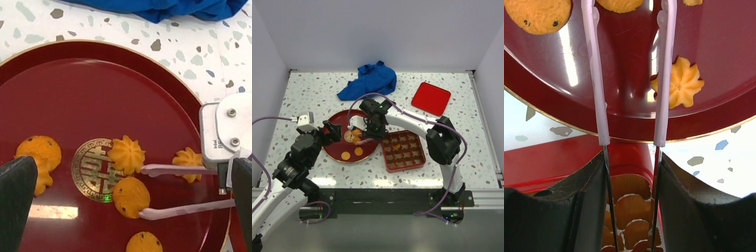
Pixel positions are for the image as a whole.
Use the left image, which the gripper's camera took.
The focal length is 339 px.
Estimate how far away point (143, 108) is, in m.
0.420
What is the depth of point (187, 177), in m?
0.399
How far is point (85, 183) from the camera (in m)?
0.348
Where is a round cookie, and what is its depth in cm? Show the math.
Location: (131, 197)
Opposite edges: (116, 183), (142, 209)
Size in pixels = sqrt((142 - 116)^2 + (209 - 183)^2) = 37 px
Actual size: about 3.8 cm
Distance = focal length * actual size / size in pixels = 339 * 3.8 / 37 = 34.8 cm
